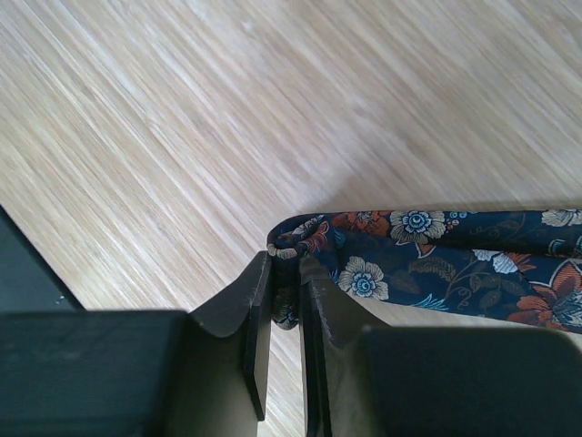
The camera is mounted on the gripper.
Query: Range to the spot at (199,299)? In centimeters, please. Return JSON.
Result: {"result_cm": 20.7}
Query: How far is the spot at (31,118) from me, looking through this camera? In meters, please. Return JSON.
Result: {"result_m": 0.222}
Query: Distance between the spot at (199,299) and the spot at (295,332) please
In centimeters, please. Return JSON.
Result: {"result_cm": 6.0}
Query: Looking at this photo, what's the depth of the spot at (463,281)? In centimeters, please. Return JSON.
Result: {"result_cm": 14.7}
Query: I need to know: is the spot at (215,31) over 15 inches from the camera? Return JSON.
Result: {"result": false}
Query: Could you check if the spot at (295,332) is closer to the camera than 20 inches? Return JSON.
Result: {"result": true}
